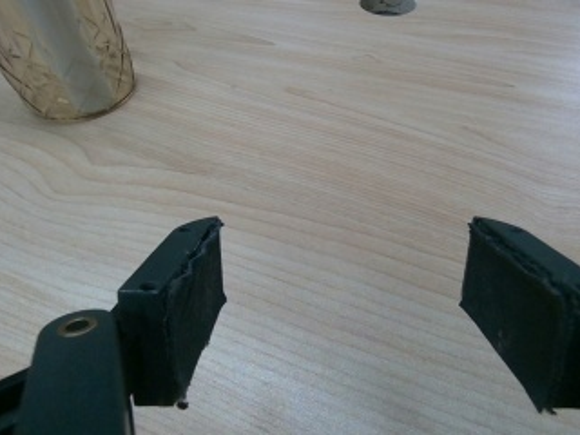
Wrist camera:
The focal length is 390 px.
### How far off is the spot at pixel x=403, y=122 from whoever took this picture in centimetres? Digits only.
23.5

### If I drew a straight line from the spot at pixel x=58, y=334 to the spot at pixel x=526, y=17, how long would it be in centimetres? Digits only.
38.7

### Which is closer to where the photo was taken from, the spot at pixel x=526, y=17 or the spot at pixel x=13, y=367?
spot at pixel x=13, y=367

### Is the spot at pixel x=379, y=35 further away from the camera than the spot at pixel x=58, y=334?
yes

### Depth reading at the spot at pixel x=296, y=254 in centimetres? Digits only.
17.9

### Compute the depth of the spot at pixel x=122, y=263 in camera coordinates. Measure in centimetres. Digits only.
18.1

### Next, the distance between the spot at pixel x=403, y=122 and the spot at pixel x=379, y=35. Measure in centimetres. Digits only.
11.1

